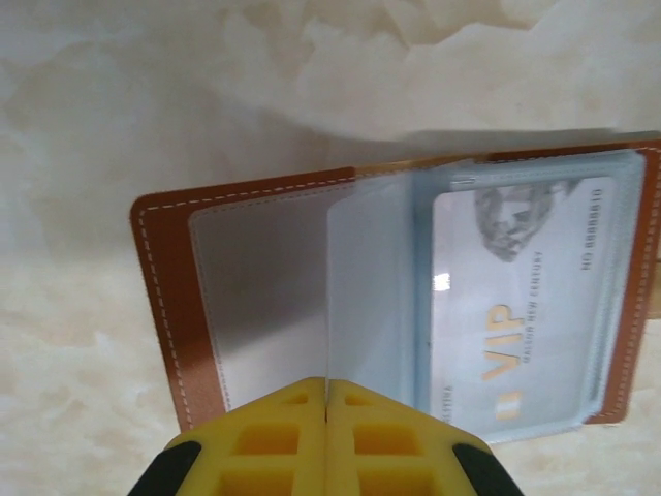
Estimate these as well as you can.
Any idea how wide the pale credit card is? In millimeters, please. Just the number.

55

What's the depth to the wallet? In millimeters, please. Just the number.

123

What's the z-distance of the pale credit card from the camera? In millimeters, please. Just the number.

120

